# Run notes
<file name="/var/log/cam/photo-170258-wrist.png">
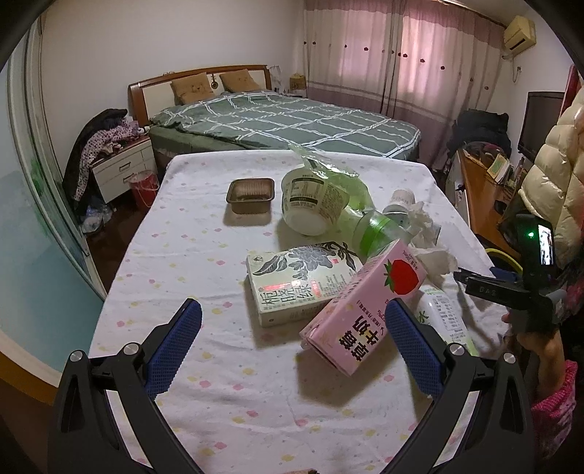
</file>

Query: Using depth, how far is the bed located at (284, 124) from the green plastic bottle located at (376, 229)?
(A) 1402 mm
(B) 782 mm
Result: A
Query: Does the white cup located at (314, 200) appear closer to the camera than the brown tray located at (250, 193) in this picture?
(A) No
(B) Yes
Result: B
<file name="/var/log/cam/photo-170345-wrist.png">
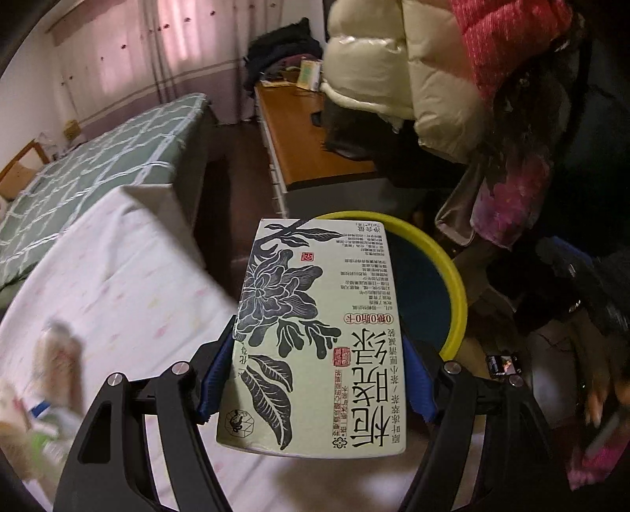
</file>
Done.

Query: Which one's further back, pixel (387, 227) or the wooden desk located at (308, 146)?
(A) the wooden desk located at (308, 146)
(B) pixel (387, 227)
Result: A
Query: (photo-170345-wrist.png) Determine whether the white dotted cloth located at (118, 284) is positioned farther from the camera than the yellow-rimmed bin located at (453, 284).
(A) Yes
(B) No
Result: B
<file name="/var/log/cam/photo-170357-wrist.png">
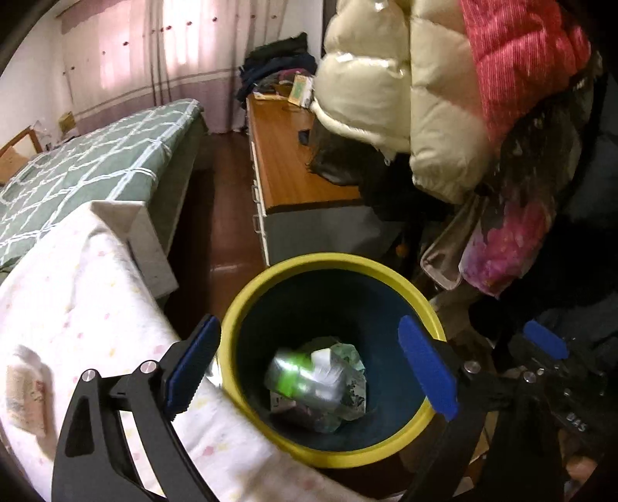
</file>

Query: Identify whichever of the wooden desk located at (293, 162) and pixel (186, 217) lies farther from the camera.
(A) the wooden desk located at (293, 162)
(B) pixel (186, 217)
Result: B
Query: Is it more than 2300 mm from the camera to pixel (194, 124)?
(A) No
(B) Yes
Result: A
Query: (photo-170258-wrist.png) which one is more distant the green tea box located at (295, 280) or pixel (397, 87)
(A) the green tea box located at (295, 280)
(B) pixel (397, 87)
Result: B
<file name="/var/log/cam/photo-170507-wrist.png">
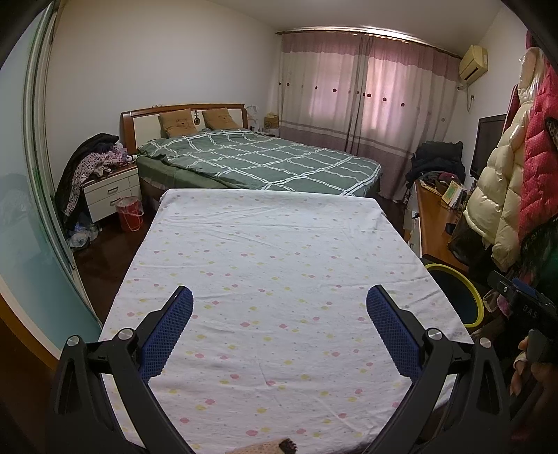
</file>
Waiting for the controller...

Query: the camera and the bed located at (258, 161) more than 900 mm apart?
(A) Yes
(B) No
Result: A
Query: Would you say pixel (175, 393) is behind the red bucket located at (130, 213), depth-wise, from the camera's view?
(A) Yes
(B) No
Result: B
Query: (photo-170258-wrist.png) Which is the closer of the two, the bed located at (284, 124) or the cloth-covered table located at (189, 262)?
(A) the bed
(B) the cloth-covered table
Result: B
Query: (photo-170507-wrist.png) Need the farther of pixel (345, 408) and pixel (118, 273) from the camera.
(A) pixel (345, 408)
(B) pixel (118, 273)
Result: B
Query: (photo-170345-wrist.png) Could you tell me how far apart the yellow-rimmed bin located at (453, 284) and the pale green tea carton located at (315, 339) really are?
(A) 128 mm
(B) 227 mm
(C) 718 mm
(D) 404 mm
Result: B
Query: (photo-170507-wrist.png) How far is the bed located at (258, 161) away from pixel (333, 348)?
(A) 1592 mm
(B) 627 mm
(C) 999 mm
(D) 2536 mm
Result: A
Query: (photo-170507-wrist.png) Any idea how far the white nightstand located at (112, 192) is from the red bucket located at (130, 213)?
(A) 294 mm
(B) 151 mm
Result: A
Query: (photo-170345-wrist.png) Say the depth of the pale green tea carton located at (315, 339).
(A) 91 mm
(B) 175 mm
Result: A
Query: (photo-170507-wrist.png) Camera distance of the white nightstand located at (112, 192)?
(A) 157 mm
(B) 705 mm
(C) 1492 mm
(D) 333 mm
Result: C
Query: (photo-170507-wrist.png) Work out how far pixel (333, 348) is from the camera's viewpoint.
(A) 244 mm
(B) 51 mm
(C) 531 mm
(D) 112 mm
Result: A
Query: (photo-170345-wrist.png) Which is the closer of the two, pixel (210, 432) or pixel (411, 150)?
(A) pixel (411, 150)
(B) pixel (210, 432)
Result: B
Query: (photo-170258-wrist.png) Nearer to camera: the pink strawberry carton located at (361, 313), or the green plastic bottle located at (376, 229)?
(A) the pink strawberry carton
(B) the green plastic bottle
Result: A
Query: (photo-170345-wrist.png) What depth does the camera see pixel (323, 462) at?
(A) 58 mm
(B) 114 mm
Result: B
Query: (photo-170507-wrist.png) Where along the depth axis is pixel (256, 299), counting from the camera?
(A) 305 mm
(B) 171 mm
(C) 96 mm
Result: A
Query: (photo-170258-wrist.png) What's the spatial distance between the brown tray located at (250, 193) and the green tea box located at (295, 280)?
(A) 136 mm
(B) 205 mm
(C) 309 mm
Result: B
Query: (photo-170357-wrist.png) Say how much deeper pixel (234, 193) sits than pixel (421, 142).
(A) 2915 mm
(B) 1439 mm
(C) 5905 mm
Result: B
